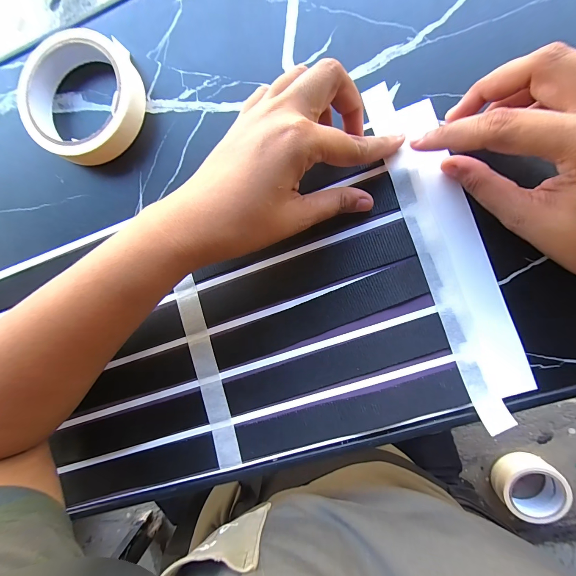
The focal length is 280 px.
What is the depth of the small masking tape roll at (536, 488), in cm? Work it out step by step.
Edge pixels: (492, 487), (571, 487)
Actual size ≈ 13.2 cm
Size in the image = 571 - 492 = 79 px
Depth = focal length × actual size / size in the image = 280 × 13.2 / 79 = 46.8 cm
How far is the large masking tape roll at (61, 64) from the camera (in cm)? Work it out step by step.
Edge pixels: (81, 27), (81, 166)
Actual size ≈ 10.8 cm
Size in the image = 166 - 27 = 139 px
Depth = focal length × actual size / size in the image = 280 × 10.8 / 139 = 21.8 cm
